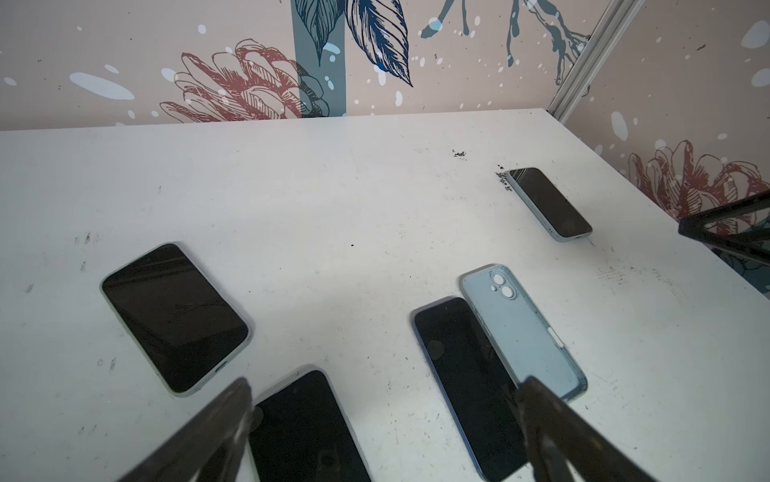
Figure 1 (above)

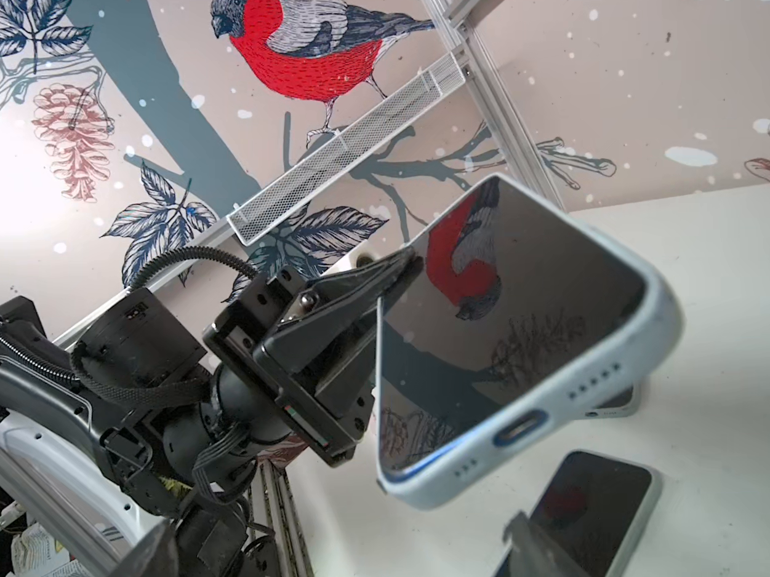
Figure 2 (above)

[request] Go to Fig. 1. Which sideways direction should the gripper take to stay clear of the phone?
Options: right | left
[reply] right
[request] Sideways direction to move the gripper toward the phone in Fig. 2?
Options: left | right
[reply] right
